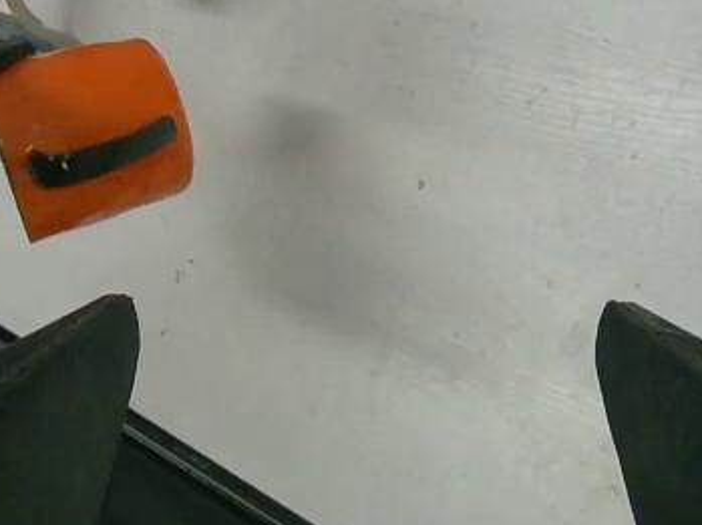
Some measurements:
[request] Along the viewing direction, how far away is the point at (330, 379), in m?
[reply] 0.488 metres.
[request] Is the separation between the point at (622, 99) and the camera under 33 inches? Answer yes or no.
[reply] Yes.
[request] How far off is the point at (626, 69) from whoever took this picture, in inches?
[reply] 15.0 inches.
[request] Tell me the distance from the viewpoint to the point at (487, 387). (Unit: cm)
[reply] 43.0 centimetres.
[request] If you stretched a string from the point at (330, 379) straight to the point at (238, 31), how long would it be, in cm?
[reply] 23.5 centimetres.
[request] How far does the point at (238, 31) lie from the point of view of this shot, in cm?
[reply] 52.0 centimetres.
